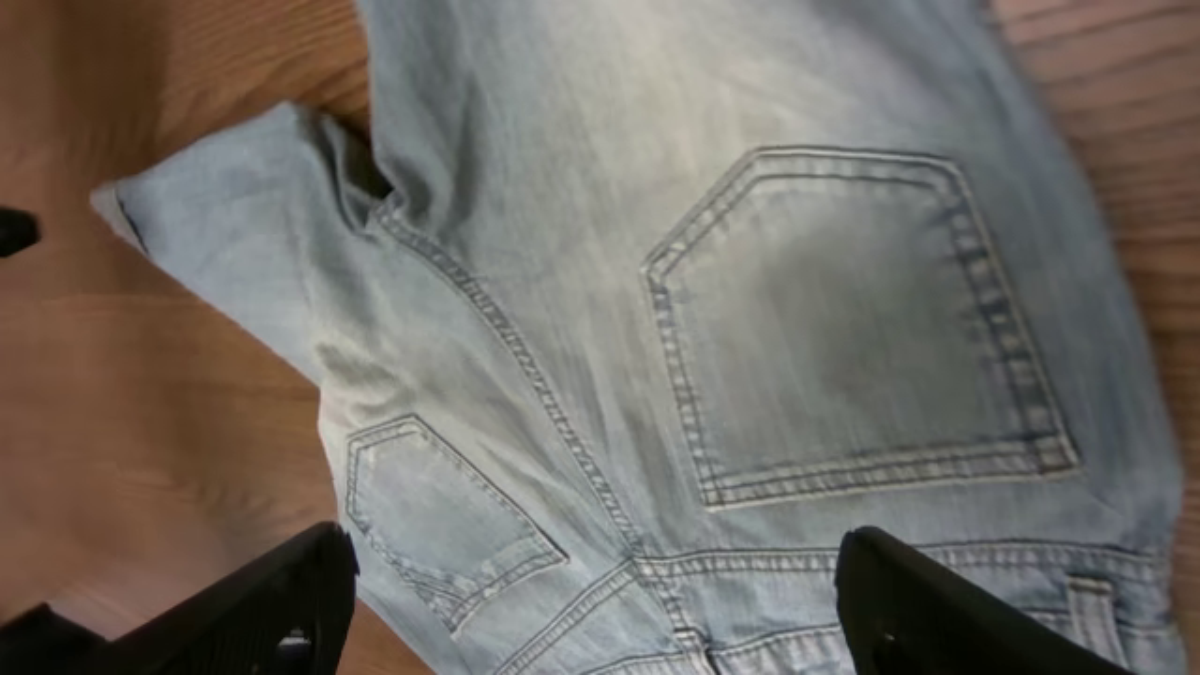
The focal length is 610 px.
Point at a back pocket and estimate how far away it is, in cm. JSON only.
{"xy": [854, 329], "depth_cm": 22.5}
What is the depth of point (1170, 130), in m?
0.170
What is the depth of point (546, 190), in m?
0.271
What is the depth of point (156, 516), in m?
0.569
